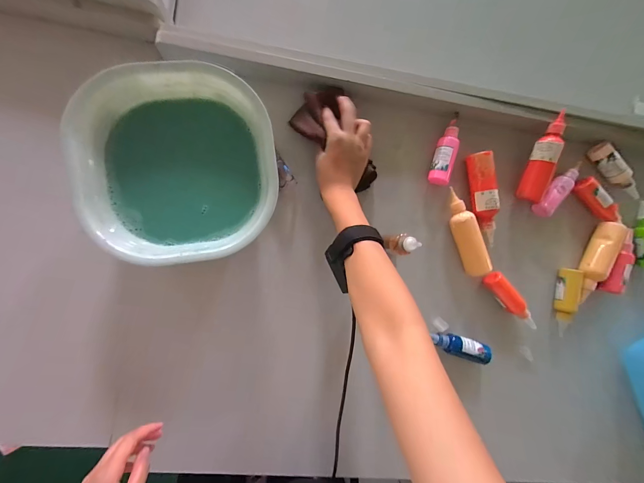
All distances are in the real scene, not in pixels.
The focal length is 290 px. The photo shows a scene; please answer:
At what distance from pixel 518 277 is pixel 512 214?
0.109 m

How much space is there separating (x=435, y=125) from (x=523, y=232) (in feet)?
0.785

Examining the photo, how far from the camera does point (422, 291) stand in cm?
47.2

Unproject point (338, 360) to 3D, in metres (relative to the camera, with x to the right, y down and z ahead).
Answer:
(0.026, 0.189, 0.462)

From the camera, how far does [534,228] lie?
49.3 cm

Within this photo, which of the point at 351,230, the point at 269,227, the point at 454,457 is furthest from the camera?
the point at 269,227

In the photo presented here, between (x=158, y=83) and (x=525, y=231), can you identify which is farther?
(x=525, y=231)

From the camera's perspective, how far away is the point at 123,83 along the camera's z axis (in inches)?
13.90

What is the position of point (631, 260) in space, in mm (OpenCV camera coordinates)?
(514, 31, 482)

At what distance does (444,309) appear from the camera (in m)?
0.479

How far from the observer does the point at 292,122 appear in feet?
1.429

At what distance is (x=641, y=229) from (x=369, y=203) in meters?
0.475

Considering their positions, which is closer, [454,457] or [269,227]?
[454,457]

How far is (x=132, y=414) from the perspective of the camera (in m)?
0.423

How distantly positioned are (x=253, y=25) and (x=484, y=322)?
70.7 centimetres

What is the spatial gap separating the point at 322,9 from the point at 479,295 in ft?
2.094

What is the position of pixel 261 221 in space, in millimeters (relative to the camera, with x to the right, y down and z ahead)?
(-77, -26, 369)

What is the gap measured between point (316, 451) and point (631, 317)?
0.607 meters

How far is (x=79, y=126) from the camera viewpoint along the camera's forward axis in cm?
34.6

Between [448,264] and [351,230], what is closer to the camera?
[351,230]

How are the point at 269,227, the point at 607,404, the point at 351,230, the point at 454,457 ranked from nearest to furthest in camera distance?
the point at 454,457, the point at 351,230, the point at 269,227, the point at 607,404

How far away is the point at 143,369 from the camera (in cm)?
43.6

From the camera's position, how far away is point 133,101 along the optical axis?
0.370 meters
